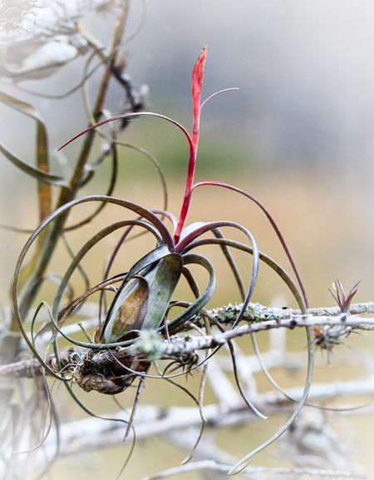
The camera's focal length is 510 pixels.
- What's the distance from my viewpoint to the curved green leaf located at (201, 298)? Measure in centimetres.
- around 30.2 centimetres
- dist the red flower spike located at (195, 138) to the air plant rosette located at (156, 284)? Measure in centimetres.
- around 9.7 centimetres
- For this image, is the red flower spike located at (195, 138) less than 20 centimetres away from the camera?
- no
